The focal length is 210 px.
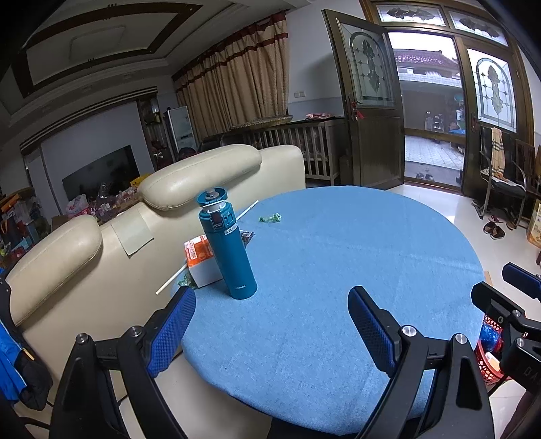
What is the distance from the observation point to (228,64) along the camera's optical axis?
2613 mm

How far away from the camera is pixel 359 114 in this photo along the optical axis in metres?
1.620

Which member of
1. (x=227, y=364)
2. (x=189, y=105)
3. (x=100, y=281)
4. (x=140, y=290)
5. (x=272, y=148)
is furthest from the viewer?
(x=189, y=105)

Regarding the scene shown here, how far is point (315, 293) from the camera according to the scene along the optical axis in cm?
42.4

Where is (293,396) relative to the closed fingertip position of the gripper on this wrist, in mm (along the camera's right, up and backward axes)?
(37, -219, -115)

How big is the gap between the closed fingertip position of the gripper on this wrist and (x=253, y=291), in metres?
0.327

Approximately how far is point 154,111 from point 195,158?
3966mm

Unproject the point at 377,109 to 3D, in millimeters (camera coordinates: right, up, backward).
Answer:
(1135, 1301, -1681)

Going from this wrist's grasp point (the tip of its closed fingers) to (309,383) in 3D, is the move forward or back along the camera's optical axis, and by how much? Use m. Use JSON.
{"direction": "forward", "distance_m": 0.130}

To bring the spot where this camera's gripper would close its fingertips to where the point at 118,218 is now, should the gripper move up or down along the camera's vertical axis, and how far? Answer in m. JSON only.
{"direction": "up", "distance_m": 0.081}

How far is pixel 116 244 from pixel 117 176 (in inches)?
135.41

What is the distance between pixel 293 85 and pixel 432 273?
122.34 inches

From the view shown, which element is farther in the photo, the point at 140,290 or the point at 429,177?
the point at 429,177

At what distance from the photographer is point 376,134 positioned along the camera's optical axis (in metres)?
1.821

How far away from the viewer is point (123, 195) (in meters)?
2.287

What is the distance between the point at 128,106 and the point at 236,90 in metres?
2.196

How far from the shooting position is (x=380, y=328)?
2.93 inches

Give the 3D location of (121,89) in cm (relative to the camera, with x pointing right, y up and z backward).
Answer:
(-290.1, 279.6, -248.1)

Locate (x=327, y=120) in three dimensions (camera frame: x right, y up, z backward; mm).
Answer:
(621, 1218, -1934)

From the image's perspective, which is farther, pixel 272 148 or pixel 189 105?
pixel 189 105

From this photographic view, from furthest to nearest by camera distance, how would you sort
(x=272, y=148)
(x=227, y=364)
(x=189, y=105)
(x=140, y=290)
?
(x=189, y=105)
(x=272, y=148)
(x=140, y=290)
(x=227, y=364)

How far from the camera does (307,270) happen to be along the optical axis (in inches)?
19.18

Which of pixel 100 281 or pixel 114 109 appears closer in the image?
pixel 100 281

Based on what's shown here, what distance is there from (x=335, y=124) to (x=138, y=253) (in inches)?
88.10

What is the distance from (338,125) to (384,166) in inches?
28.52

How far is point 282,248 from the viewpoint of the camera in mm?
581

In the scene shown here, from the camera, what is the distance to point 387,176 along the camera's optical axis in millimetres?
2176
